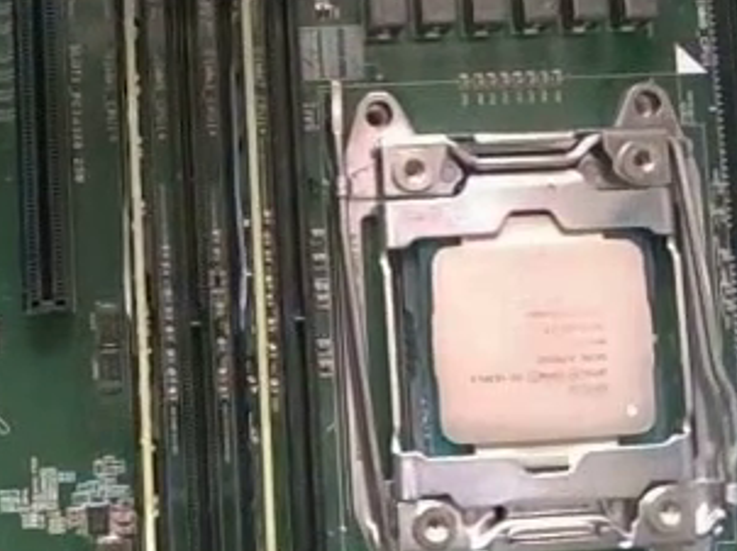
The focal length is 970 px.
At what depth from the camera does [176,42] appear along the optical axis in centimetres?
18.8

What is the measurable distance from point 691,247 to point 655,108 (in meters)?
0.030

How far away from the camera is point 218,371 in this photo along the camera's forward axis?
188mm

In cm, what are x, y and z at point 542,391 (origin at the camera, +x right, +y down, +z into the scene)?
(3.3, 2.2, 19.6)

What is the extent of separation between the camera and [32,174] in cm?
18.1

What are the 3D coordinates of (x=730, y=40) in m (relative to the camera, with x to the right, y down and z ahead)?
(0.074, -0.049, 0.211)

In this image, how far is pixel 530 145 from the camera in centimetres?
20.1

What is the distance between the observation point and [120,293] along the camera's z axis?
7.38 inches

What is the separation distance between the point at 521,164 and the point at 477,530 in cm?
7.2

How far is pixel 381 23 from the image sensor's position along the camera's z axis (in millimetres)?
194

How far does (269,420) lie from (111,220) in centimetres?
5.0

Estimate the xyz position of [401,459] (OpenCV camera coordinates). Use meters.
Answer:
(0.006, 0.036, 0.191)

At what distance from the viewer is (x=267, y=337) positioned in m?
0.191

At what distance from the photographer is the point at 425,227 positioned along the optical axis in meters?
0.193

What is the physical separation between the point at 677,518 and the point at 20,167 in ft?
0.482

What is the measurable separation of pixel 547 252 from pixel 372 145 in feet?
0.133

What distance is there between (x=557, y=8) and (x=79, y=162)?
0.103 metres

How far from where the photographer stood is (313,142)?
196 mm
